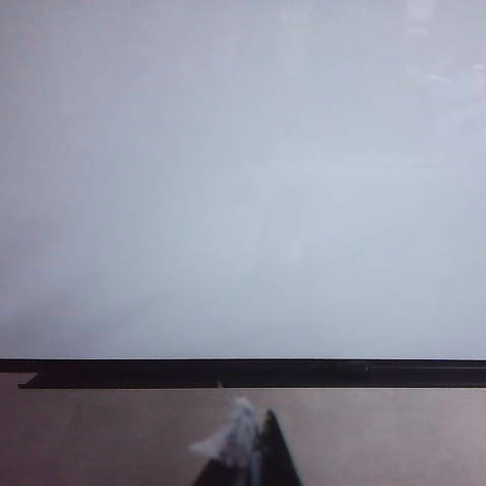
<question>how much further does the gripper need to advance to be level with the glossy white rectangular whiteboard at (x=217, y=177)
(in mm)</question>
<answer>The glossy white rectangular whiteboard at (x=217, y=177) is 312 mm ahead.</answer>
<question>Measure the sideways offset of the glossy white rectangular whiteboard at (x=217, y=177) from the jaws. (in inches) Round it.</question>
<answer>3 in to the left, approximately.</answer>
